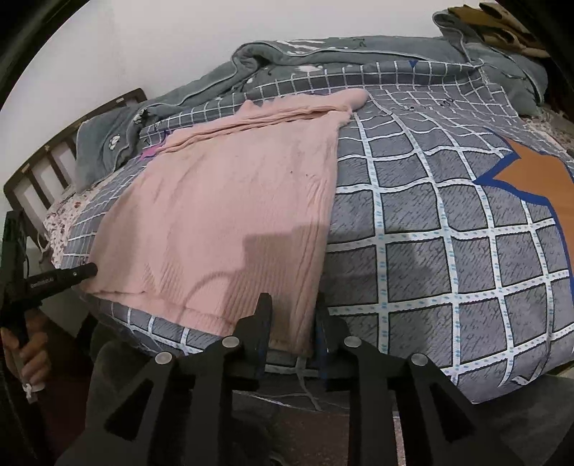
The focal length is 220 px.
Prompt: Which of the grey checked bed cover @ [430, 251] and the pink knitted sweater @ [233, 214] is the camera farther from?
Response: the pink knitted sweater

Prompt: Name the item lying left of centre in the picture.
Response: It is a pink garment that looks like a sweater.

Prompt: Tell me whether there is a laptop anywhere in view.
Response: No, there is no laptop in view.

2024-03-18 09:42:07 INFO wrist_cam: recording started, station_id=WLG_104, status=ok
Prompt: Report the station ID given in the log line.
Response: The station ID is WLG_104.

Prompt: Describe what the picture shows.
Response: A pink garment is spread out on a bed with a grey checked cover, with rumpled grey fabric at the far end and black gripper parts at the edges of the view.

